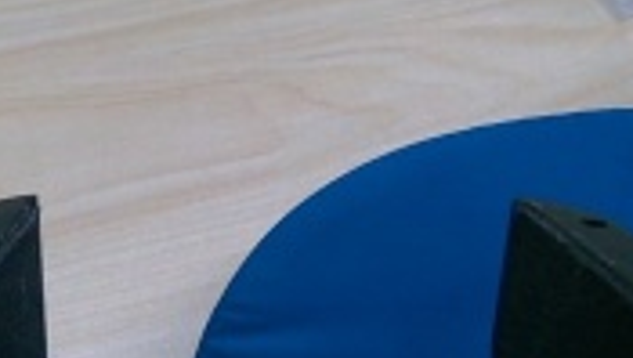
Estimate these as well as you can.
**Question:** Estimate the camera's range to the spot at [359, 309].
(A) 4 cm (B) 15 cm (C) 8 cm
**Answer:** B

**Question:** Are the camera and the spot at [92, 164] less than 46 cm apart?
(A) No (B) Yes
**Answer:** B

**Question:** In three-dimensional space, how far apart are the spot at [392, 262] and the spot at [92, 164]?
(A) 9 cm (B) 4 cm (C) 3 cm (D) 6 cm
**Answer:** A

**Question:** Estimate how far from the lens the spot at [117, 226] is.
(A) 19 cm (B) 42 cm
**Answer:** A

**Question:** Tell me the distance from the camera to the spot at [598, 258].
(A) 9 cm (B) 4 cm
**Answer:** A

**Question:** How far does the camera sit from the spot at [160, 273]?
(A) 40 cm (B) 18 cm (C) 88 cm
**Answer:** B

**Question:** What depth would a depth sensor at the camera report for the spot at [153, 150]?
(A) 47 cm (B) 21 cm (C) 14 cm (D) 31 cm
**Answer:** B

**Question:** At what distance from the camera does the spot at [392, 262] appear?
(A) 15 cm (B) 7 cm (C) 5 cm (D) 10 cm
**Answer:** A

